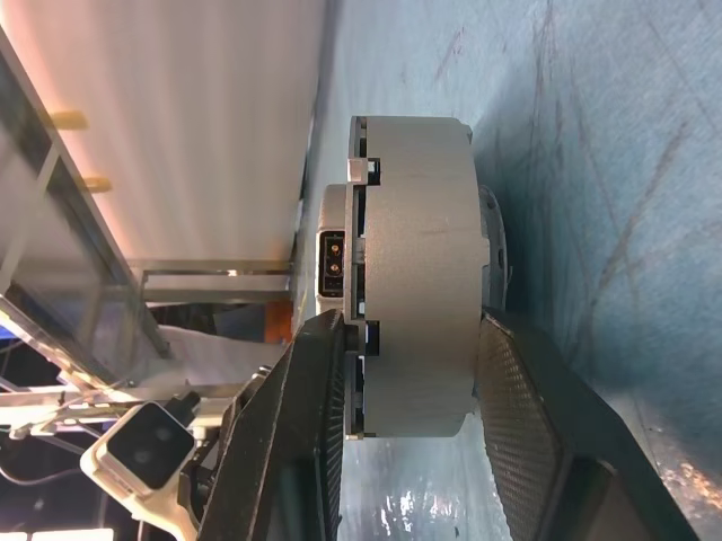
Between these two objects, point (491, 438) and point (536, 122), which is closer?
point (491, 438)

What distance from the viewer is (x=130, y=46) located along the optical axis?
0.611 m

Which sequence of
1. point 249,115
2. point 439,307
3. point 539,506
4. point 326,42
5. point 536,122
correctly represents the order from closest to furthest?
point 539,506 → point 439,307 → point 536,122 → point 326,42 → point 249,115

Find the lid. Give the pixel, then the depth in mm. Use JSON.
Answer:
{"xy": [335, 253], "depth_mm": 107}

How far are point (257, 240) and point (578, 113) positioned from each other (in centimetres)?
90.9

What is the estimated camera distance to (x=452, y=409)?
3.95 inches

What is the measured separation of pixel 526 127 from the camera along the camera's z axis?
12.9 cm

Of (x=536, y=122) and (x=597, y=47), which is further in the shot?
(x=536, y=122)

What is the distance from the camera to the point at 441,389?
0.318 feet

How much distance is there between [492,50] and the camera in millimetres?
150

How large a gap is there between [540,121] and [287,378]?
0.098 m

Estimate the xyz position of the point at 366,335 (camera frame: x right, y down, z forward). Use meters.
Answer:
(0.002, 0.013, 0.092)

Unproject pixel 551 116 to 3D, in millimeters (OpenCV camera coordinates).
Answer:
(52, -41, 117)

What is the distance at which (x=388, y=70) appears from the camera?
0.940ft

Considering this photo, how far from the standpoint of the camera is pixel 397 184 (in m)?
0.097

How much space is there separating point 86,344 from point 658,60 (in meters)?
0.881

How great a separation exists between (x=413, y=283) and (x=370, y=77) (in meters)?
0.290

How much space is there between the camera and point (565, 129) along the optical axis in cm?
11.1
